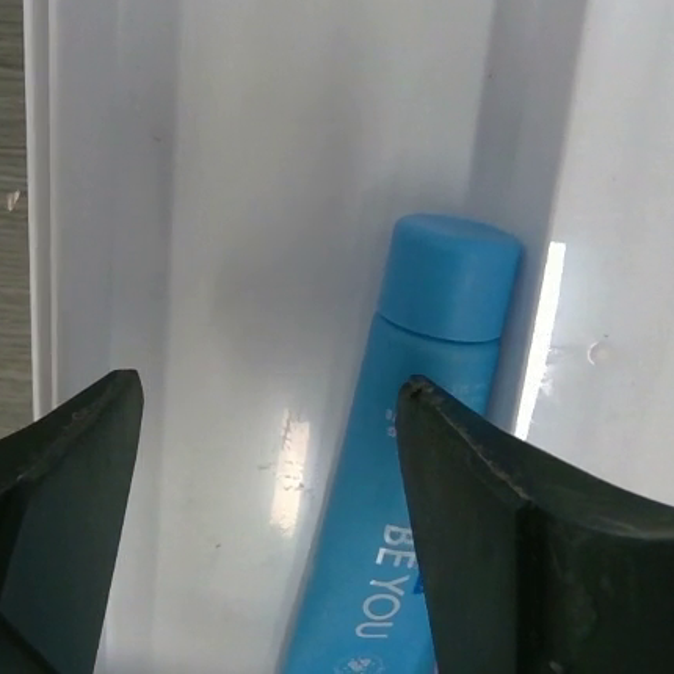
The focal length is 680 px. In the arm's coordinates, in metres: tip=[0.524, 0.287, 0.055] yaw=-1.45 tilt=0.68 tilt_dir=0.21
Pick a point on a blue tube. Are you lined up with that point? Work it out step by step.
Blue tube: at (361, 623)
Spot straight below the gripper: (274, 352)
Gap right in the picture ≈ 0.025 m
Gap up in the picture ≈ -0.070 m
Picture right, in the arm's axes = (cos(yaw), sin(yaw)) = (cos(-1.45), sin(-1.45)) = (0.121, -0.993)
Picture up, in the arm's axes = (-sin(yaw), cos(yaw)) = (0.993, 0.121)
Move = gap right × picture right + gap up × picture up = 0.025 × (0.121, -0.993) + (-0.070) × (0.993, 0.121) = (-0.066, -0.033) m
Target = tip + move = (0.524, 0.287) + (-0.066, -0.033) = (0.458, 0.254) m
Distance to move = √((-0.066)² + (-0.033)²) = 0.074 m
Lined up (within 0.02 m)? 0.074 ≥ 0.02, so no
